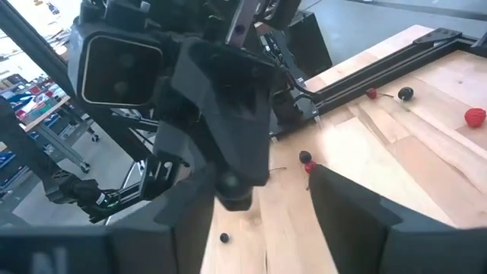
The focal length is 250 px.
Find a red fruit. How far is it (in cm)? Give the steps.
Pixel: (475, 115)
Edges: (475, 108), (475, 128)
Size in pixels = 128 − 108 = 20 px
True size ≈ 2.9 cm
Distance = focal length × true size / size in pixels = 250 × 2.9 / 20 = 36.2 cm
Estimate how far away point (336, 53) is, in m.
2.496
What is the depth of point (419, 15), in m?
2.240
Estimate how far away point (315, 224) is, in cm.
37.0
